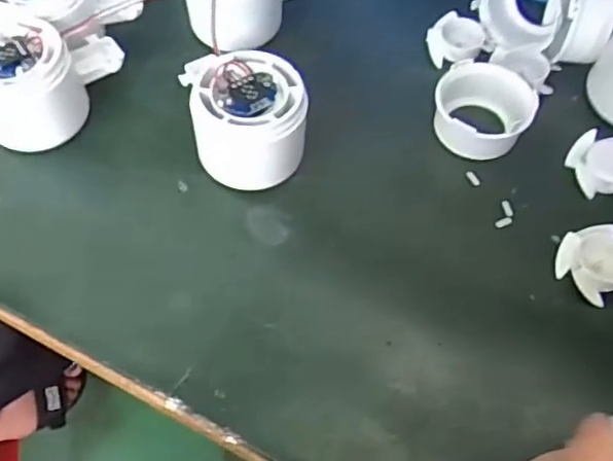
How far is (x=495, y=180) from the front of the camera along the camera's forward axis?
0.348 metres

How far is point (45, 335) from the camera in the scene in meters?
0.302

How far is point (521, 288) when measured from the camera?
1.029 feet

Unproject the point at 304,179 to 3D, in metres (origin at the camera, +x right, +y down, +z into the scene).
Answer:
(-0.001, -0.029, 0.348)

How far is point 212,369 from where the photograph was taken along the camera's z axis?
0.298m

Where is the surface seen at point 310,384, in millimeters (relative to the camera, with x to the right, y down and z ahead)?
(2, 72, 292)

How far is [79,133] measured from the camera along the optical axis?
36.2cm

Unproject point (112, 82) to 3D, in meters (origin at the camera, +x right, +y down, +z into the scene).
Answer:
(-0.117, -0.089, 0.374)

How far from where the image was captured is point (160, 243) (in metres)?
0.326

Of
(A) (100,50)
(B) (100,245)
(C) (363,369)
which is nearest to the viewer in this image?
(C) (363,369)

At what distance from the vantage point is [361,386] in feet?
0.952

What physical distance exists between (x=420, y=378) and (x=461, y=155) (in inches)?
5.12

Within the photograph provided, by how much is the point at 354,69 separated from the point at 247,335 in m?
0.189

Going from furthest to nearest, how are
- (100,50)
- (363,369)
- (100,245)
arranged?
1. (100,50)
2. (100,245)
3. (363,369)

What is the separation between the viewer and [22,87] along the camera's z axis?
0.315 m

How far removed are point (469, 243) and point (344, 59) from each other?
153 millimetres

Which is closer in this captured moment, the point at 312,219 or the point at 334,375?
the point at 334,375

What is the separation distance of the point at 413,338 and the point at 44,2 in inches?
10.72

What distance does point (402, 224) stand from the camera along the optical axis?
0.338m

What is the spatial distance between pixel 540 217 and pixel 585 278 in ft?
0.136

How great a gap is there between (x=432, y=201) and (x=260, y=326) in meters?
0.118

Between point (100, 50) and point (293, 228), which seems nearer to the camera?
point (293, 228)
